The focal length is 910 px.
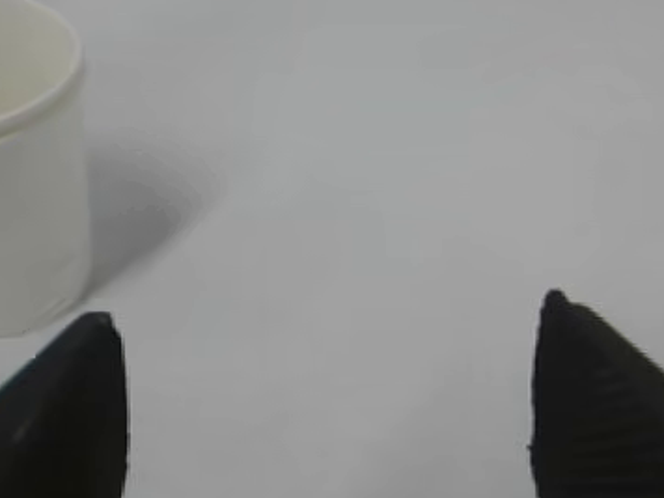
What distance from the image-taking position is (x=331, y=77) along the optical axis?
42.4cm

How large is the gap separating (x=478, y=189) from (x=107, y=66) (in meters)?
0.186

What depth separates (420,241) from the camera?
349 millimetres

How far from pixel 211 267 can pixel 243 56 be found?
137 millimetres

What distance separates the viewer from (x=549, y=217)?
36.0 cm

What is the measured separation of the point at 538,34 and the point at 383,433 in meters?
0.249

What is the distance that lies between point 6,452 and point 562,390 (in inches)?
2.53

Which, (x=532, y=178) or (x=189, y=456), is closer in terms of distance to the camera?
(x=189, y=456)

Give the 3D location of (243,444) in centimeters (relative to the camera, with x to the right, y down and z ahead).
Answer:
(-2.7, 5.9, 28.5)

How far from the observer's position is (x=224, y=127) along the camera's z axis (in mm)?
394

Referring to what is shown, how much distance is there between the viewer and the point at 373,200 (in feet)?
1.197

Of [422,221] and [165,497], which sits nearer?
[165,497]

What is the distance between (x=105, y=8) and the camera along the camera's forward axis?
0.464 metres

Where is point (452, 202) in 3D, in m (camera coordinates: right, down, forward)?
(0.048, -0.019, 0.365)

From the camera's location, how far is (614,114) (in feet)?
1.335

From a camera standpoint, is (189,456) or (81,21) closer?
(189,456)

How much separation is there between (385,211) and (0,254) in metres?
0.149

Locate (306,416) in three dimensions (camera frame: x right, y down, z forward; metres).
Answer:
(-0.008, 0.052, 0.293)

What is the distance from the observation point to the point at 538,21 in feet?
1.513

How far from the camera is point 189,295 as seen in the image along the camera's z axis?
328 mm

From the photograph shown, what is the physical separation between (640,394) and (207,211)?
27.7cm
